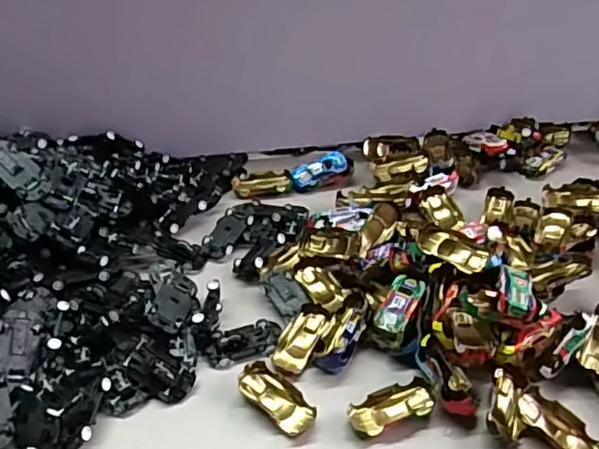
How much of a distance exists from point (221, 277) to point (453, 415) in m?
0.24

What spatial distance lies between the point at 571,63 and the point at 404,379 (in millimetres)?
502

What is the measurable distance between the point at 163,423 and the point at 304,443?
10.4 centimetres

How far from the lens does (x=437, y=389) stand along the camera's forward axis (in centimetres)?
43.3

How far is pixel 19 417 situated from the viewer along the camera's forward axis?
42.3 cm

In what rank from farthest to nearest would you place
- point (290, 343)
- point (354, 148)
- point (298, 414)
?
1. point (354, 148)
2. point (290, 343)
3. point (298, 414)

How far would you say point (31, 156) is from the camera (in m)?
0.54

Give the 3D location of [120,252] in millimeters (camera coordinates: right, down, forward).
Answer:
(-161, 25, 532)

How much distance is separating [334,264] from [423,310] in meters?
0.10

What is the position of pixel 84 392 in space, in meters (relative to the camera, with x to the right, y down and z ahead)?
(-0.156, 0.122, 0.430)

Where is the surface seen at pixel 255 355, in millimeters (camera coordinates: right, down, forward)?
(-35, 105, 474)

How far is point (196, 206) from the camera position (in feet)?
1.97

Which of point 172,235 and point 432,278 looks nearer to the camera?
point 432,278

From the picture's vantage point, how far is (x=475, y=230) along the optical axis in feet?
1.85

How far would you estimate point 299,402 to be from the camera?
440mm

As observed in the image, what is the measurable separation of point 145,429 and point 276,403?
0.10 metres

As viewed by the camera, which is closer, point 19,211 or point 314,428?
point 314,428

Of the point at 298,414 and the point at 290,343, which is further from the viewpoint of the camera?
the point at 290,343

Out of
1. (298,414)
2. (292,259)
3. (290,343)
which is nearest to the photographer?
(298,414)

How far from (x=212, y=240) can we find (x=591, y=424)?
1.150 feet

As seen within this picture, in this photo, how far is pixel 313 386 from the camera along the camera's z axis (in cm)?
45.8

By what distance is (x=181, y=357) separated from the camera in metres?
0.46

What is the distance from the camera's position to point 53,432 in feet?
1.33
